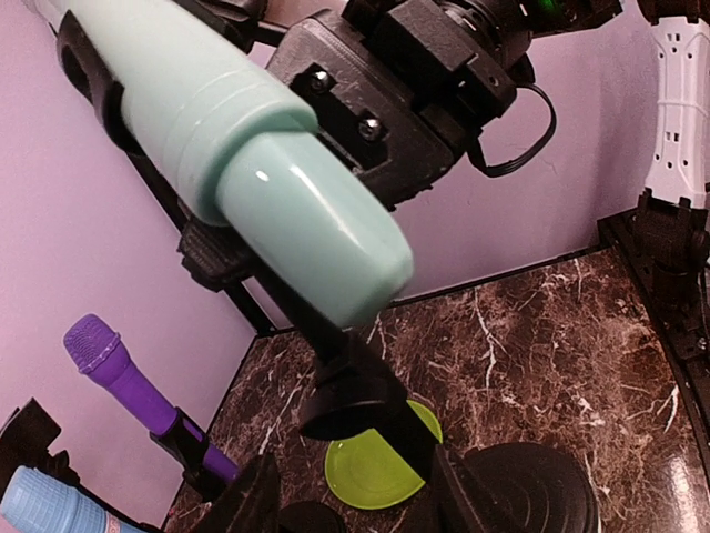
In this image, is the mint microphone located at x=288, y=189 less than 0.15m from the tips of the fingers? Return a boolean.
True
